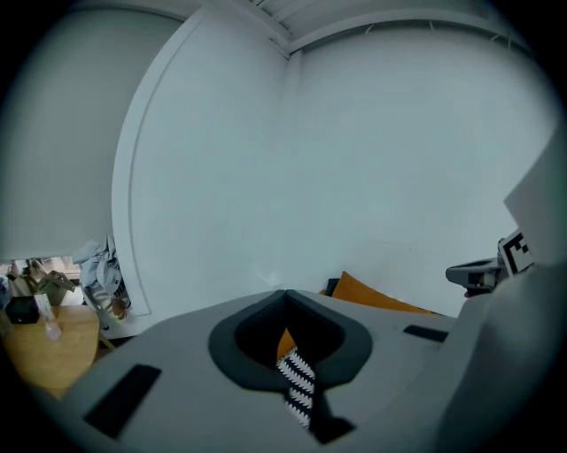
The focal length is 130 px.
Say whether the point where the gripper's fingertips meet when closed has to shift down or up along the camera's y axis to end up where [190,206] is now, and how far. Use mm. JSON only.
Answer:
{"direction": "up", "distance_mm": 172}

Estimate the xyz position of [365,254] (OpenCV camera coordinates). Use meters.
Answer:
(0.447, 0.154, 0.661)

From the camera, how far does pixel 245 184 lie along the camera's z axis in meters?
0.942

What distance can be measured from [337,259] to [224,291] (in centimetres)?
88.5

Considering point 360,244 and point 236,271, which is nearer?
point 360,244

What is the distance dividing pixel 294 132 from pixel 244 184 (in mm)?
593

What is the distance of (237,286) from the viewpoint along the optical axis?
1.053 meters

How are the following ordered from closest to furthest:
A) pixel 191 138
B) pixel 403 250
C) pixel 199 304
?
pixel 403 250, pixel 191 138, pixel 199 304

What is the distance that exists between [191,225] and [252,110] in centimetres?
94.2

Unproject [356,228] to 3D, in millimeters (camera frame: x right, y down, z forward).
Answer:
(408, 13, 697)

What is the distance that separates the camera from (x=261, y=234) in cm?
114.0

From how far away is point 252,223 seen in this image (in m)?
1.046

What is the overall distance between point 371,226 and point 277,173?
0.816m

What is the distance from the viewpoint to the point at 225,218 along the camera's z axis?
2.897 feet

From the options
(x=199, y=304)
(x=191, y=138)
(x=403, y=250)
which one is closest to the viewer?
(x=403, y=250)

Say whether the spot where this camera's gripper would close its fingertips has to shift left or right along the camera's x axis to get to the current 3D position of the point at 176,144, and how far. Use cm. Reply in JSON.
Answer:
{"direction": "left", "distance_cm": 60.5}

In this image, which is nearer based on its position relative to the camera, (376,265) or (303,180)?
(376,265)

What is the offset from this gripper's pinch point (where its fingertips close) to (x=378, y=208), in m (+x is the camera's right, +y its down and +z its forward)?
(0.490, -0.148, 0.505)

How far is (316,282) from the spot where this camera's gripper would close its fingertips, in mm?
848

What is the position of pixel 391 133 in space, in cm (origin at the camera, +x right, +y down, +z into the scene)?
(59.0, -51.3, 52.8)

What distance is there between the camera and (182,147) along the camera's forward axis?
591 mm

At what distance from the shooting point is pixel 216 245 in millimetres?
869

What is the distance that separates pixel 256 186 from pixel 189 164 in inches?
19.65

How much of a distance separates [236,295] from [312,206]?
962 millimetres

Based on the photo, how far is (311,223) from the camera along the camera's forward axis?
0.887 metres

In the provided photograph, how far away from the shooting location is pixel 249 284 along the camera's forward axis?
44.83 inches

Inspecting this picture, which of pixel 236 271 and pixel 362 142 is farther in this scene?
pixel 236 271
